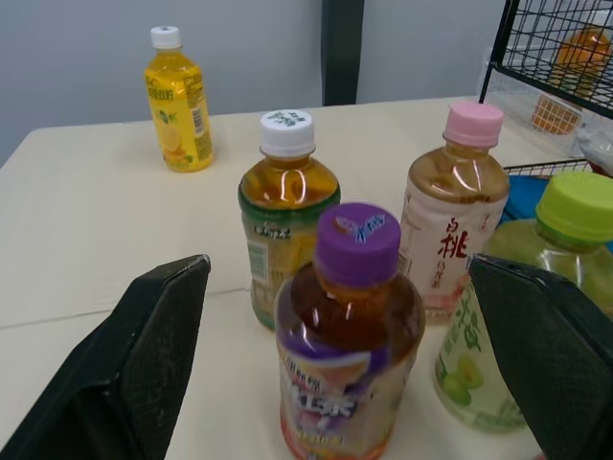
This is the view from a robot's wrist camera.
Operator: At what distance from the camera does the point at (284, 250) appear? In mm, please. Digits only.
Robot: 223
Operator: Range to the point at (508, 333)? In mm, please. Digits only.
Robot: 82
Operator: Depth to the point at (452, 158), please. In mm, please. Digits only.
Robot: 223
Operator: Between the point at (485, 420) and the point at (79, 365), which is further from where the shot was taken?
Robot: point at (485, 420)
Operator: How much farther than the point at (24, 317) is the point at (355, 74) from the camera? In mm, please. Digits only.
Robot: 496
